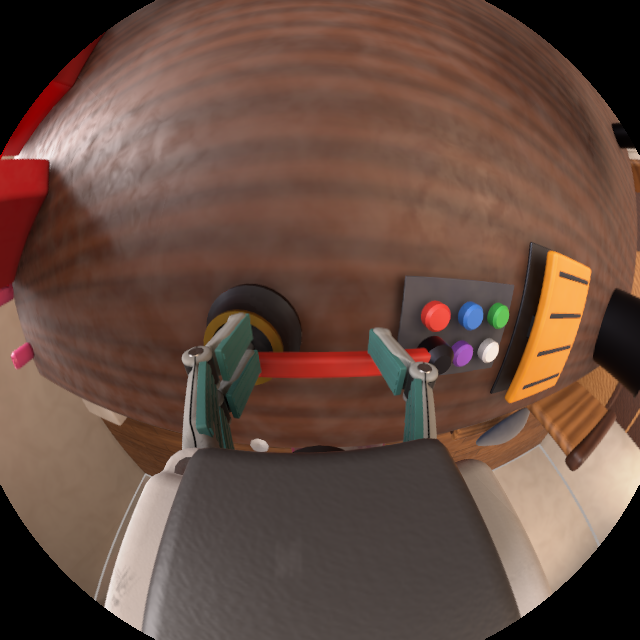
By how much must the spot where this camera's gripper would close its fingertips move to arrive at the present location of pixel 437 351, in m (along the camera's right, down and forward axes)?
(0.093, 0.004, 0.015)

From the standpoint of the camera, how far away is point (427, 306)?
0.18 metres

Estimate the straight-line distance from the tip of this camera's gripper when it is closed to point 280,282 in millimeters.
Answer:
86

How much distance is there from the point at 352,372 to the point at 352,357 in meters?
0.01

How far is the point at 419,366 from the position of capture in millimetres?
95

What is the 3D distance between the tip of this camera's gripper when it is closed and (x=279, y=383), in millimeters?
122

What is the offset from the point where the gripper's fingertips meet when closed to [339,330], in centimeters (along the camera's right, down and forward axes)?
(2.3, -1.0, 7.8)

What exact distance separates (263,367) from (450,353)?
0.14m

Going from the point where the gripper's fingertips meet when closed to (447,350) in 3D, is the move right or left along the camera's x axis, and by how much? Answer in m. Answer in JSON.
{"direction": "right", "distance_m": 0.102}

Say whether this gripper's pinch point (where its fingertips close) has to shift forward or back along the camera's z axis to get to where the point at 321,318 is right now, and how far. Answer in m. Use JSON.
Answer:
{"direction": "forward", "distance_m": 0.073}

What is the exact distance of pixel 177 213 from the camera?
0.530 feet

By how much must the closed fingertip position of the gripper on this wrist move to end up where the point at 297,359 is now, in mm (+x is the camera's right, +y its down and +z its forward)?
(-11, 7, 17)

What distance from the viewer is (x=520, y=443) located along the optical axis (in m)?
1.77

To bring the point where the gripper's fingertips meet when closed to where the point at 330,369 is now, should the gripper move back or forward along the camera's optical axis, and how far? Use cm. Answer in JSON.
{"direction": "forward", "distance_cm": 1.8}

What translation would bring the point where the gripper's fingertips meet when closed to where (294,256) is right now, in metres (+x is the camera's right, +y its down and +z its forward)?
(-0.018, -0.075, 0.051)

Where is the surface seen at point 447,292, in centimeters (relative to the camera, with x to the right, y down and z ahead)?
(12.4, -2.7, 18.5)

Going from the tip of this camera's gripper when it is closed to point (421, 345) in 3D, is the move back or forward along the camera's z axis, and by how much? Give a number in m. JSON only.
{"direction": "forward", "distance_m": 0.030}

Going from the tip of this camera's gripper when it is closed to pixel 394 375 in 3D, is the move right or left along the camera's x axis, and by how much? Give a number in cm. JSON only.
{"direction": "right", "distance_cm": 4.3}

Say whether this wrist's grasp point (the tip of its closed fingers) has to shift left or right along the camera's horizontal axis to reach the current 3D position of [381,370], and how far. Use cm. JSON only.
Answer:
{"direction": "right", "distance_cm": 4.0}
